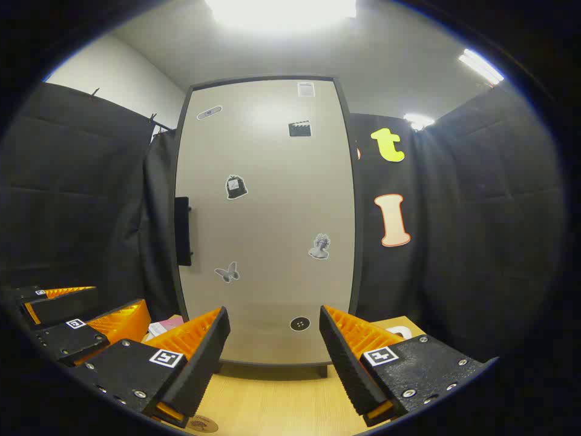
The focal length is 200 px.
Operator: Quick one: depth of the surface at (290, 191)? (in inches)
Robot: 13.4 inches
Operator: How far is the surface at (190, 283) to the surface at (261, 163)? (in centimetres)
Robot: 30.0 centimetres
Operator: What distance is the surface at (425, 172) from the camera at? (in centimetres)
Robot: 76.7 centimetres
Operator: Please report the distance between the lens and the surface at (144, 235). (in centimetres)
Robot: 84.7 centimetres
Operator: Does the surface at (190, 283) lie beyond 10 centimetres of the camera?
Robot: yes
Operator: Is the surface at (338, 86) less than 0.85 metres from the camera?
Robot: yes
